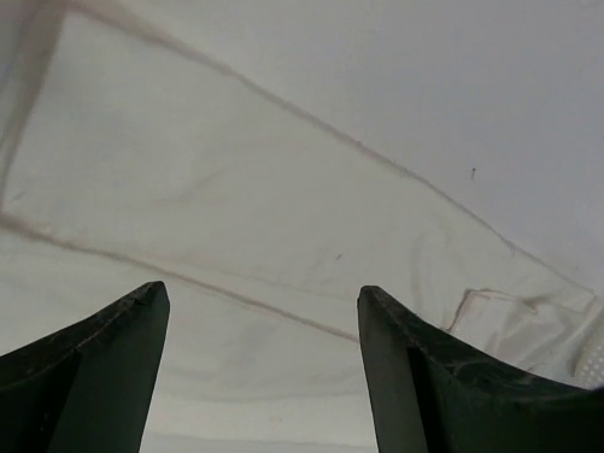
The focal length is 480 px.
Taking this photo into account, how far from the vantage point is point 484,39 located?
1.121 ft

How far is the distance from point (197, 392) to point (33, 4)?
0.264 m

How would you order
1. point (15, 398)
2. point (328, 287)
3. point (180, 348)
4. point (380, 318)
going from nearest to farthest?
1. point (15, 398)
2. point (380, 318)
3. point (180, 348)
4. point (328, 287)

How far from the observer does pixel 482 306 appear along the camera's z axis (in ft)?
1.591

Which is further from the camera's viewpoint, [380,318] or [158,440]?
[158,440]

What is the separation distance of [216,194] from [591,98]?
35.7cm

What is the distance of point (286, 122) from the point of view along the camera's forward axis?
288 millimetres

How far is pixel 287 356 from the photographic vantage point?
374mm

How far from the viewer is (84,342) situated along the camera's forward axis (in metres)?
0.092

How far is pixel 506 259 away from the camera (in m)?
0.470

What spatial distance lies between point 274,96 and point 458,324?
1.038 feet

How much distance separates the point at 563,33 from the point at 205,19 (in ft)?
0.957

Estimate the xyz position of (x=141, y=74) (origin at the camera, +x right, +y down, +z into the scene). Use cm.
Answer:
(-8.1, -7.7, 23.6)

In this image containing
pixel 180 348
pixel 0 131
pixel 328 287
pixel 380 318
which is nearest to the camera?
pixel 380 318

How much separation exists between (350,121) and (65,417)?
0.265 m

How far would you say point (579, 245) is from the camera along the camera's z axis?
54.1 cm

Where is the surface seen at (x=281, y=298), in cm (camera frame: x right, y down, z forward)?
(-1.5, 5.3, 34.5)

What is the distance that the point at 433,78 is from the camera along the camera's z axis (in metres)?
0.333

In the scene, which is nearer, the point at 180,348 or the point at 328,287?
the point at 180,348

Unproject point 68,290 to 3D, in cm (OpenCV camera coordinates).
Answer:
(-13.4, 3.7, 26.2)

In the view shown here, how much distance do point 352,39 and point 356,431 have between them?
37.0 centimetres

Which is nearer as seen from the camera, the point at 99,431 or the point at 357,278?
the point at 99,431

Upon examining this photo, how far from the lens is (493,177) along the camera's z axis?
1.350ft
